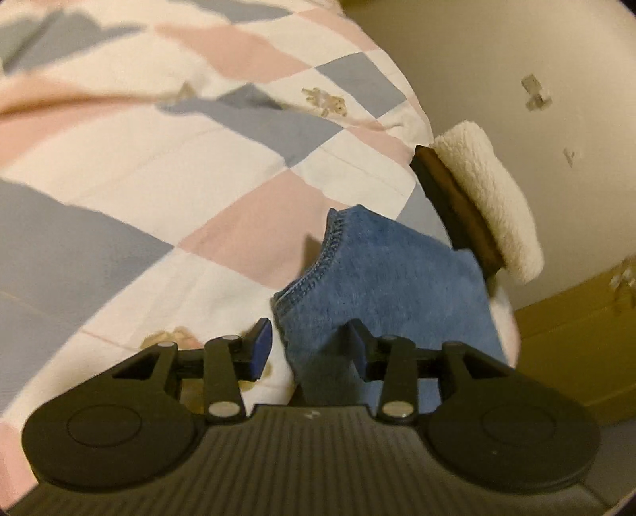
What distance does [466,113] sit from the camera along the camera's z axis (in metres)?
1.207

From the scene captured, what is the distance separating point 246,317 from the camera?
157 millimetres

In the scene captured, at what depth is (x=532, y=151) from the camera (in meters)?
1.018

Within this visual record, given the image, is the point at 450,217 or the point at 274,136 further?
the point at 450,217

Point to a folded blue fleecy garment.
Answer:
(398, 278)

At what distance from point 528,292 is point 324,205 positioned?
1369 mm

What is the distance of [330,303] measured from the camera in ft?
0.496

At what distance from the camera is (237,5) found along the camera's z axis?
1.045 feet

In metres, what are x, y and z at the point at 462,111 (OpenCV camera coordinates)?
(0.741, -0.701, 1.221)

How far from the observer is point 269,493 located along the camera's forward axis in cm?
3.9

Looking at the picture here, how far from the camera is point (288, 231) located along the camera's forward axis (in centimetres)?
21.0

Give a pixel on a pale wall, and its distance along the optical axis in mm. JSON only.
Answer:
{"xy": [497, 60], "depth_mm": 1002}

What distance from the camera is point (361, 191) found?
0.309m

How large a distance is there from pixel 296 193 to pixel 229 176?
0.063 meters

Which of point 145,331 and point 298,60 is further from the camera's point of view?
point 298,60

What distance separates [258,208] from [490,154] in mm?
426

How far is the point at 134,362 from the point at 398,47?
1.847 metres

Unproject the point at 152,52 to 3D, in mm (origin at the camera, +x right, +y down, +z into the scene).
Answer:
(-151, -185, 196)

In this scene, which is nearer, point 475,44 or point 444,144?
point 444,144
